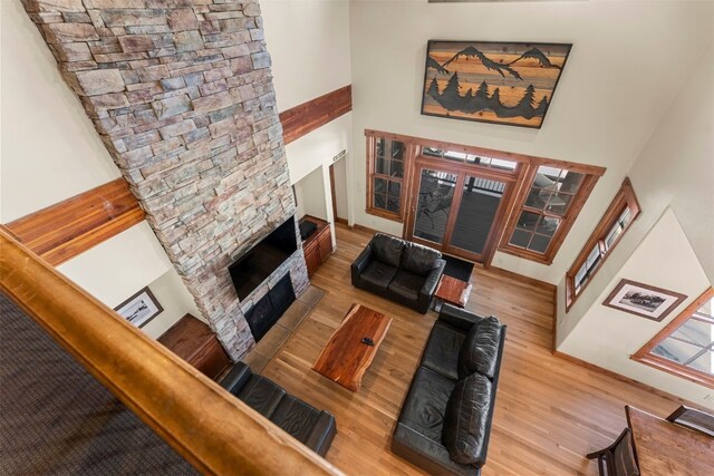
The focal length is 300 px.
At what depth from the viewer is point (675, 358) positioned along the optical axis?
372cm

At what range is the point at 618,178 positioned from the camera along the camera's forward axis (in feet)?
13.1

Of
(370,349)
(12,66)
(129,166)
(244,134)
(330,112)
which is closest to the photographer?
(12,66)

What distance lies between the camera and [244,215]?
3.57 m

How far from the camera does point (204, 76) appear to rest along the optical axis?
2.69m

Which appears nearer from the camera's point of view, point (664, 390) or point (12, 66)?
point (12, 66)

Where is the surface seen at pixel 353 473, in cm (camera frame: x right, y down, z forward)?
(-4, 254, 326)

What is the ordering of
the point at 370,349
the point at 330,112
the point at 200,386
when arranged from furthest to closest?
the point at 330,112 → the point at 370,349 → the point at 200,386

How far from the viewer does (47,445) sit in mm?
591

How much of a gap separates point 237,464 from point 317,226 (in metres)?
5.25

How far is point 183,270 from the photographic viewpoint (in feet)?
9.91

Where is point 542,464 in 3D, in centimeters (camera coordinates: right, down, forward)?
(204, 249, 333)

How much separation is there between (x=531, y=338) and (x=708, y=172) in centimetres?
301

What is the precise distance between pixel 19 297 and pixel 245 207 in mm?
2961

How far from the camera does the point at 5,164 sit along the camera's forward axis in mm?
1875

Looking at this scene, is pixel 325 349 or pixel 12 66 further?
pixel 325 349

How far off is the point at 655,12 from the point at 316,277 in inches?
214

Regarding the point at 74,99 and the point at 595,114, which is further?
the point at 595,114

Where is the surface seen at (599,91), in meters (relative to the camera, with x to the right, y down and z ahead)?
(2.91, -1.75, 3.62)

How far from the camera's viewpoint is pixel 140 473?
1.79 feet

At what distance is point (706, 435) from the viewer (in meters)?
2.76

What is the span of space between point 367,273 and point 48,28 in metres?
4.35

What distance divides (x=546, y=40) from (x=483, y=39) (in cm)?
71
